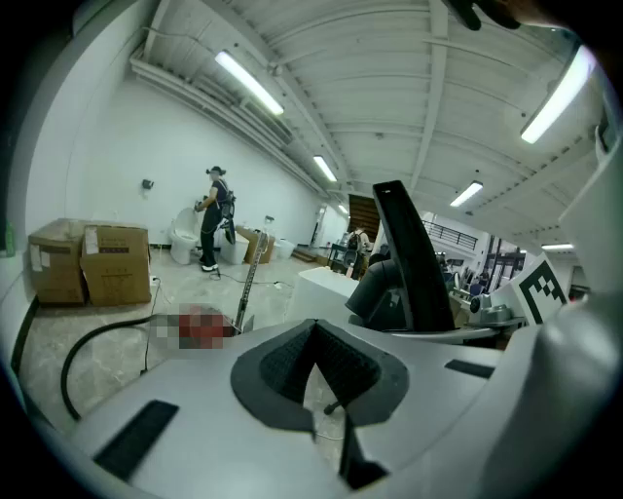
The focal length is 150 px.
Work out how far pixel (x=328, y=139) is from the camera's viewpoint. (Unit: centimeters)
That's 235.6 cm.

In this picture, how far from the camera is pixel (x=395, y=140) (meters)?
1.963 m or so.

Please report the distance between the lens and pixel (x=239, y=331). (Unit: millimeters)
Roughly 666 mm from the viewpoint.

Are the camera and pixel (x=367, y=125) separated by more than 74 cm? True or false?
True

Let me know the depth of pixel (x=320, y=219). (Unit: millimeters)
The depth is 5188 mm.

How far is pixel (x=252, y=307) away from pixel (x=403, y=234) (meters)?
roughly 1.733 m

